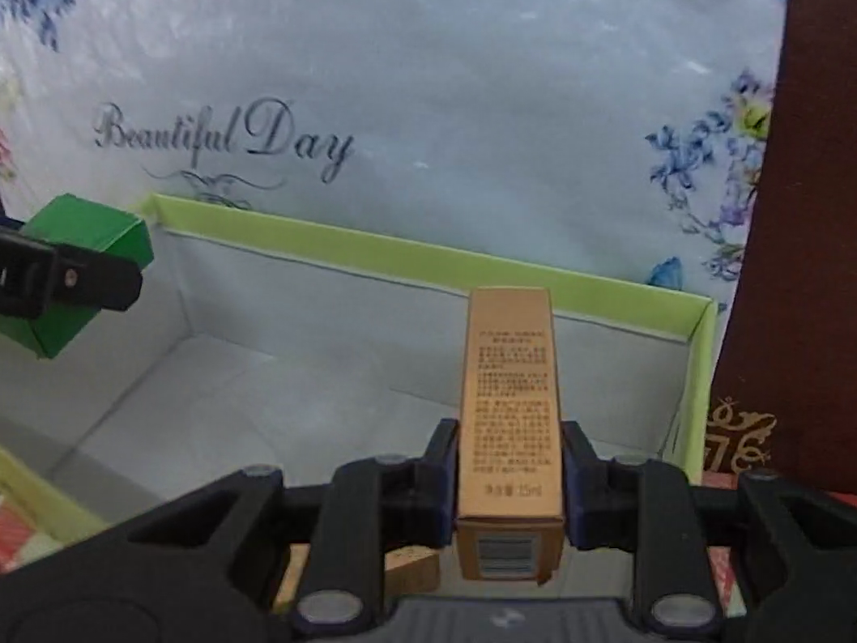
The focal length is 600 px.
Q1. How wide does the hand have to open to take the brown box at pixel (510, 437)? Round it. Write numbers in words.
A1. Two centimetres

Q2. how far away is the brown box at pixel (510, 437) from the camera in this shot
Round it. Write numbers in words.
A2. Twelve centimetres

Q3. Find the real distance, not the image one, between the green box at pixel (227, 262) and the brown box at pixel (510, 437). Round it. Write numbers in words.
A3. Twenty-one centimetres

